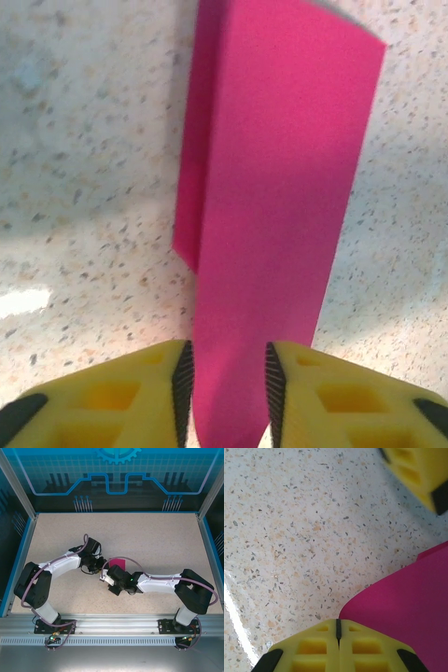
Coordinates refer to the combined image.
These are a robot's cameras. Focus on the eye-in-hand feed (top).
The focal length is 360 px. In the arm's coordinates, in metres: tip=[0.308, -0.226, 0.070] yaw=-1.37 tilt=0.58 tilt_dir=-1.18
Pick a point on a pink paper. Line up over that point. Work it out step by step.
Pink paper: at (281, 186)
Spot straight below the gripper: (145, 264)
Error right in the image ≈ 0.057 m
Error up in the image ≈ 0.025 m
Image right, in the arm's axes = (cos(yaw), sin(yaw)) = (cos(-1.37), sin(-1.37)) = (0.199, -0.980)
Image up, in the arm's axes = (-sin(yaw), cos(yaw)) = (0.980, 0.199)
Move = error right × image right + error up × image up = 0.057 × (0.199, -0.980) + 0.025 × (0.980, 0.199) = (0.036, -0.051) m
Goal = tip + move = (0.308, -0.226) + (0.036, -0.051) = (0.344, -0.277) m
Length of the move = √(0.036² + (-0.051)²) = 0.062 m
Lined up before the move (within 0.02 m)? 0.062 ≥ 0.02, so no
